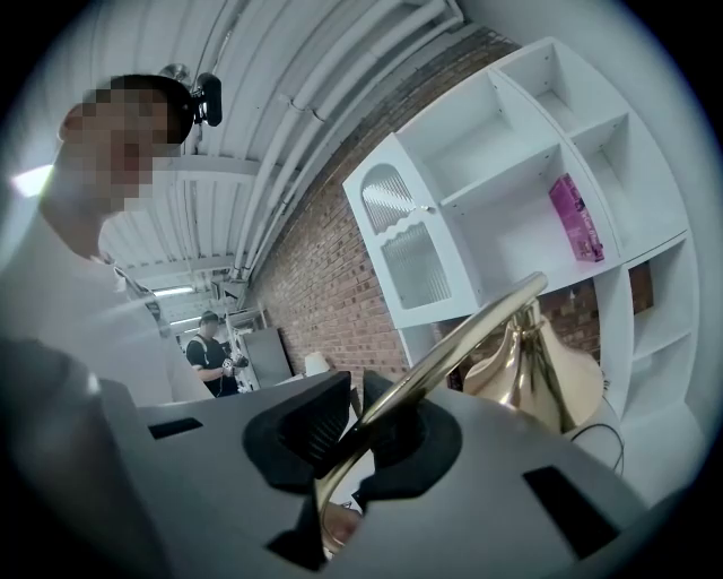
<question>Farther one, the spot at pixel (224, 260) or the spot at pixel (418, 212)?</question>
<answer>the spot at pixel (224, 260)</answer>
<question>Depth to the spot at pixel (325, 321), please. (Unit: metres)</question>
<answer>1.52 meters</answer>
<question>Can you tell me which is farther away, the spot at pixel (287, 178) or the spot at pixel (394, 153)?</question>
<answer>the spot at pixel (287, 178)</answer>
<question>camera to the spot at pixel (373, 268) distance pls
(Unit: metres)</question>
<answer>1.06 meters</answer>
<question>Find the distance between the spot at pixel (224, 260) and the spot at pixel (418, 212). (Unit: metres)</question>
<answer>3.39 meters</answer>
